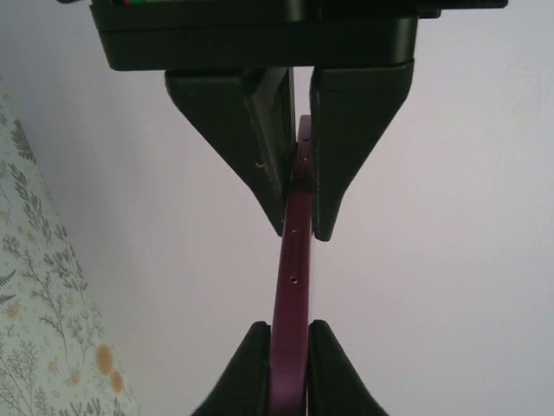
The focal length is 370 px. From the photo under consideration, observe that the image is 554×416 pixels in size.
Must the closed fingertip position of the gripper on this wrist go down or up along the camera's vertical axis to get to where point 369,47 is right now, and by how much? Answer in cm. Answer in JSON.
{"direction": "up", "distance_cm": 6.7}

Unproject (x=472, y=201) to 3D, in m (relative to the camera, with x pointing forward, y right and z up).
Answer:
(0.514, 0.274, 0.009)

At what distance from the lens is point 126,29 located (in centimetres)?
8.1

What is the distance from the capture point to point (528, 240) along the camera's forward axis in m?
0.52

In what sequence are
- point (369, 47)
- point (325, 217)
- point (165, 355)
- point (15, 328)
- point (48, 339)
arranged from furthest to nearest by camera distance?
point (165, 355) → point (48, 339) → point (15, 328) → point (325, 217) → point (369, 47)

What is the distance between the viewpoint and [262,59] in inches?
3.18

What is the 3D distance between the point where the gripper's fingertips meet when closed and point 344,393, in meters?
0.04

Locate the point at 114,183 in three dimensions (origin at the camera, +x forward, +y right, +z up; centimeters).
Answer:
(51.1, -22.1, 3.4)

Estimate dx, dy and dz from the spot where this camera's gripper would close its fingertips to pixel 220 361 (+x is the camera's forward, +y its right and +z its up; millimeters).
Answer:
(455, -88, -193)

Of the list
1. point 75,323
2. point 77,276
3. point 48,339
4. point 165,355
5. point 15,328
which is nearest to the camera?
point 15,328

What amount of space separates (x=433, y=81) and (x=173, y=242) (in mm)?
414

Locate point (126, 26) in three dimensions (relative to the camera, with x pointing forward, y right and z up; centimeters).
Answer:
(8.1, -3.2, 3.9)

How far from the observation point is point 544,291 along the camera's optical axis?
53.6cm

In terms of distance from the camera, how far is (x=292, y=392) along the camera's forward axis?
7.1cm

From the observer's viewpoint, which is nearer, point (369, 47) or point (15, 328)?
point (369, 47)

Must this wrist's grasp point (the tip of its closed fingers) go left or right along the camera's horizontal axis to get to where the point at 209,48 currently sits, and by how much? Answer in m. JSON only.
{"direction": "left", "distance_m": 0.019}

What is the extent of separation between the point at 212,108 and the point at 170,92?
1.1 cm

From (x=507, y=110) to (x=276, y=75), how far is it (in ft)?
1.63

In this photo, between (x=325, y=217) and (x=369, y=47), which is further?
(x=325, y=217)

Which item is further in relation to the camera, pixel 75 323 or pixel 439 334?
pixel 439 334

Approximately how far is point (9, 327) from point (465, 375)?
1.973ft

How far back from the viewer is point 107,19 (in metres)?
0.08

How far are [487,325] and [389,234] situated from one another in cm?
21.0

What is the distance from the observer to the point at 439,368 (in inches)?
21.78

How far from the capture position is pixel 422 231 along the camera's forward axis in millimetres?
521

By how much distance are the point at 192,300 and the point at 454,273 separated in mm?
380

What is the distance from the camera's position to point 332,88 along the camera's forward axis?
0.08 meters
